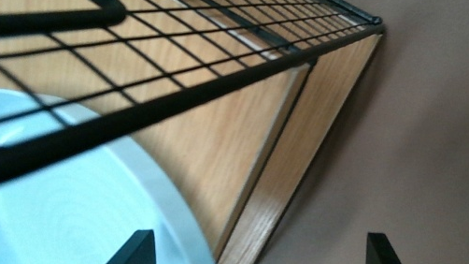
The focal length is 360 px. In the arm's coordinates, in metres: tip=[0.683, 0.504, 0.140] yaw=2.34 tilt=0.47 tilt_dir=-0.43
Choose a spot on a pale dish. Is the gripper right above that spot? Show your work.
Pale dish: pixel (62, 238)
Spot straight below the gripper: (350, 137)
Error right in the picture: about -0.118 m
Error up in the picture: about -0.020 m
Picture right, in the arm's axes = (cos(yaw), sin(yaw)) = (cos(2.34), sin(2.34)) = (-0.696, 0.718)
Picture up, in the arm's axes = (-sin(yaw), cos(yaw)) = (-0.718, -0.696)
Move = error right * picture right + error up * picture up = -0.118 * (-0.696, 0.718) + (-0.020) * (-0.718, -0.696) = (0.096, -0.071) m
Target = tip + move = (0.683, 0.504) + (0.096, -0.071) = (0.779, 0.433) m
Length of the move = sqrt(0.096^2 + (-0.071)^2) = 0.119 m
Lined up (within 0.02 m)? 0.119 >= 0.02, so no
